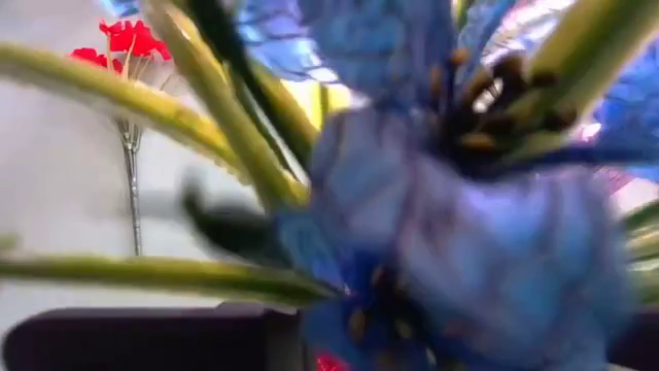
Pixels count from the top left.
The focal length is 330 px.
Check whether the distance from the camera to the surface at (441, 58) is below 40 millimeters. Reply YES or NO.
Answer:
NO
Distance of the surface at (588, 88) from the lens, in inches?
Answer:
about 2.5 inches
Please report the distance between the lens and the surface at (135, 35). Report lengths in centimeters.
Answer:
about 43.8 centimeters
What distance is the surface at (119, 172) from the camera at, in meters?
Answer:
about 0.346 meters
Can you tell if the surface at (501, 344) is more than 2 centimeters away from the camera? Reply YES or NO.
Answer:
YES
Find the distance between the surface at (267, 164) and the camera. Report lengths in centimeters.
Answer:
about 8.3 centimeters
